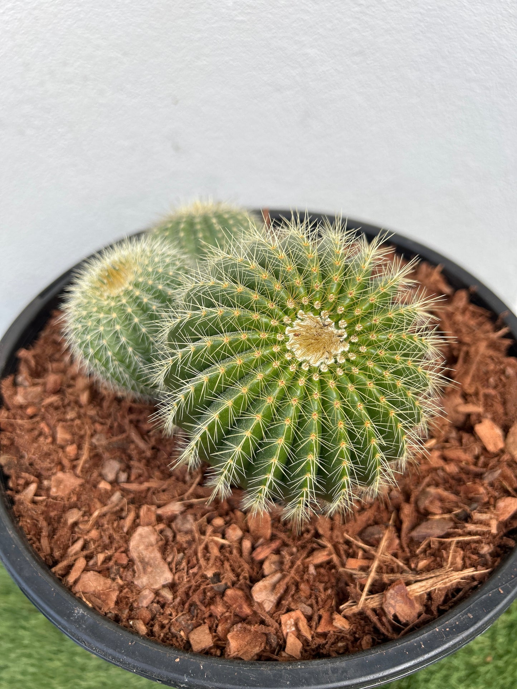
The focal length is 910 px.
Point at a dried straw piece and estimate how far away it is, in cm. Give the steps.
Position in the image: (416, 587)
Edges: (340, 610), (491, 570)
Span in pixels = sqrt((491 - 340)**2 + (610 - 570)**2) = 156 px
Real span ~ 6.9 cm
Distance from the camera = focal length * real span / span in pixels = 910 * 6.9 / 156 = 40.2 cm
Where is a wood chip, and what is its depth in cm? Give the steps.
Position in the image: (148, 559)
Edges: (139, 526), (156, 588)
Span in pixels = sqrt((156 - 139)**2 + (588 - 526)**2) = 64 px
Real span ~ 3.0 cm
Distance from the camera = focal length * real span / span in pixels = 910 * 3.0 / 64 = 42.7 cm
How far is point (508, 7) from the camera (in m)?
0.553
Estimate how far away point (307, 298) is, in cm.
40.2
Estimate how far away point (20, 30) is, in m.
0.541
